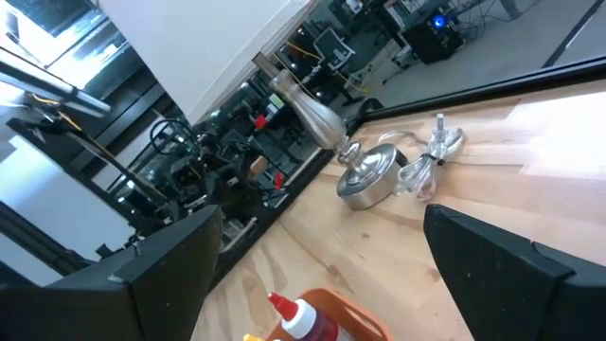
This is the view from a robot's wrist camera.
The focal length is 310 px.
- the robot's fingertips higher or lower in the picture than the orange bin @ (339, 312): Higher.
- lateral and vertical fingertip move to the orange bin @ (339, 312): 1 inch right and 6 inches down.
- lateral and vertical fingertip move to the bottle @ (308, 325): 0 inches left and 6 inches down.
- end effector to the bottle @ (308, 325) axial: 3 inches.
